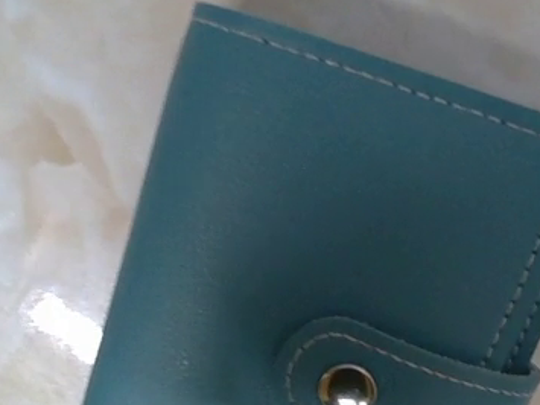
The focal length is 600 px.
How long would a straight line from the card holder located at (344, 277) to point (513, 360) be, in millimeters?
~34 millimeters
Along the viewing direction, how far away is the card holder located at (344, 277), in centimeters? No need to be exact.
Close to 10 centimeters.
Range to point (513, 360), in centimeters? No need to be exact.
Looks like 10 centimeters.
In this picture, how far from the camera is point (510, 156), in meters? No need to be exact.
It's roughly 0.10 meters from the lens.
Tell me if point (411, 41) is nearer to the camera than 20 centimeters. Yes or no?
Yes.
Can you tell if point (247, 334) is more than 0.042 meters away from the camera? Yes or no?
Yes.
